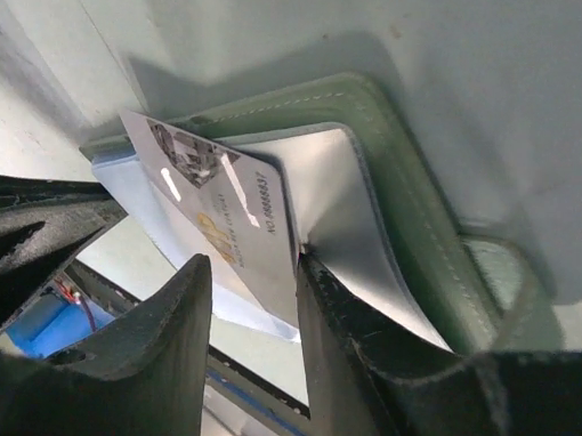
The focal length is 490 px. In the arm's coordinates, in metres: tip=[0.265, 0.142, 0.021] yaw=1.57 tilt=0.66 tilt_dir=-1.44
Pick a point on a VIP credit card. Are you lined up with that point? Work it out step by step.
VIP credit card: at (223, 186)
Where the gripper would land, going straight down: (261, 253)
Error right in the picture ~ -0.013 m
Error up in the picture ~ 0.023 m
Picture right, in the arm's axes = (cos(yaw), sin(yaw)) = (cos(1.57), sin(1.57)) = (0.001, 1.000)
Picture up, in the arm's axes = (-sin(yaw), cos(yaw)) = (-1.000, 0.001)
Move = error right * picture right + error up * picture up = -0.013 * (0.001, 1.000) + 0.023 * (-1.000, 0.001) = (-0.023, -0.013) m
Target = tip + move = (0.265, 0.142) + (-0.023, -0.013) = (0.242, 0.129) m
Distance to move = sqrt((-0.023)**2 + (-0.013)**2) = 0.026 m
Lined up (within 0.02 m)? 0.026 >= 0.02, so no
